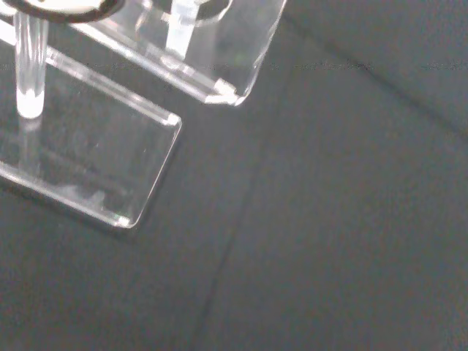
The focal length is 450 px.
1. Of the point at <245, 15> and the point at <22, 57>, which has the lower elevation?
The point at <22, 57>
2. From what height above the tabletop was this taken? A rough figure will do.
~13 inches
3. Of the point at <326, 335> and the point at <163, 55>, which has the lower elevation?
The point at <326, 335>
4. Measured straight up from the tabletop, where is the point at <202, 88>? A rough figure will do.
~7 inches
